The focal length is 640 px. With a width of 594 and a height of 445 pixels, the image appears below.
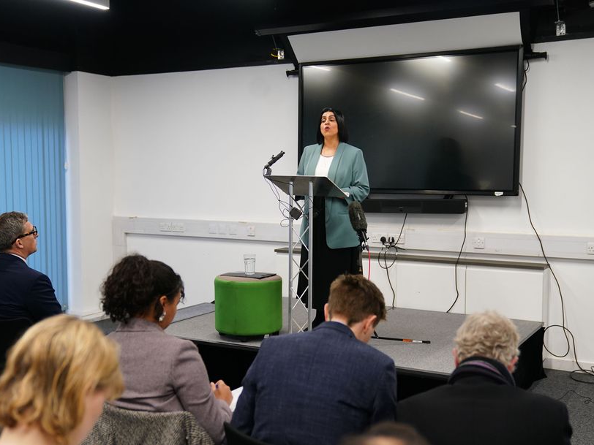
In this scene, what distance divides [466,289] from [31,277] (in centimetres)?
316

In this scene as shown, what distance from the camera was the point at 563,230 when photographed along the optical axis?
4.75 metres

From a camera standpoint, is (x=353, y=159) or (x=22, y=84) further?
(x=22, y=84)

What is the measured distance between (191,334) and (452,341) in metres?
1.57

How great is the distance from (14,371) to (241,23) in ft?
17.4

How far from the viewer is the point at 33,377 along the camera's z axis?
43.9 inches

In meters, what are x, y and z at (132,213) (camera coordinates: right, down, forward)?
(-1.71, -0.10, 6.68)

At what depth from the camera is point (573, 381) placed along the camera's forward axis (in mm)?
4516

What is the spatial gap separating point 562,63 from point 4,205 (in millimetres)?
4809

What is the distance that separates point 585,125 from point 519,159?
1.68 ft

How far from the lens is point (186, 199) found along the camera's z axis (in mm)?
6371

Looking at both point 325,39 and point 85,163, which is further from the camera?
point 85,163

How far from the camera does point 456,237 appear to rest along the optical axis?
5.06m

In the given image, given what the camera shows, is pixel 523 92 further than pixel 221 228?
No

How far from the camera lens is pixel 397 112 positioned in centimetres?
517

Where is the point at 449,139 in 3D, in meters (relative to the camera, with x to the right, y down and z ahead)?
(1.19, -0.64, 5.00)

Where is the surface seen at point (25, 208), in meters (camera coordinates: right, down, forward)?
(-2.53, -0.13, 5.98)

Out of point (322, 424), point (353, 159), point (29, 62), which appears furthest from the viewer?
point (29, 62)

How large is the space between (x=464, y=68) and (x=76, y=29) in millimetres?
3753

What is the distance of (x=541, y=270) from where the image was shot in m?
4.64

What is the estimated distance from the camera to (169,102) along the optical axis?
251 inches

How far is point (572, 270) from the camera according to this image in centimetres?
470

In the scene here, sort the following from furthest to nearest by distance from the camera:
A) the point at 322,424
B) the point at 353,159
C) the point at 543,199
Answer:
1. the point at 543,199
2. the point at 353,159
3. the point at 322,424
